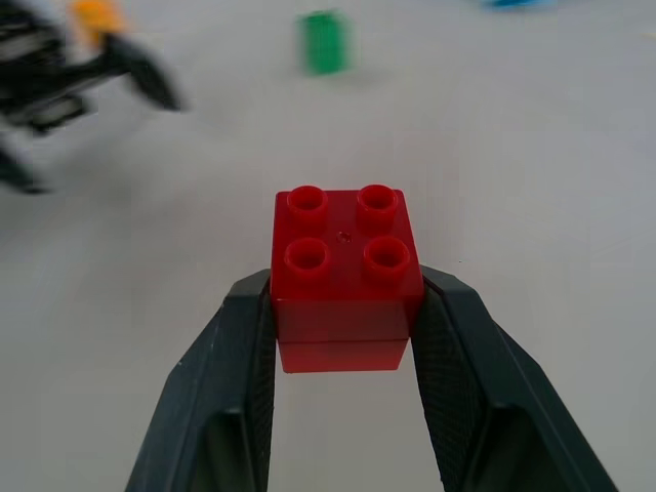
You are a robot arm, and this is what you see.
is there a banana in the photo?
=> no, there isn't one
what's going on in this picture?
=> a dark two-fingered gripper is holding a red toy brick over a pale surface, with a few blurry colourful objects and a black device in the background.
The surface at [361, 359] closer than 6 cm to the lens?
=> no
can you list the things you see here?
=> a red toy brick, two dark gripper fingers, a green block, something orange, a bit of something blue and part of a black device on a pale surface.
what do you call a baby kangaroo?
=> a joey
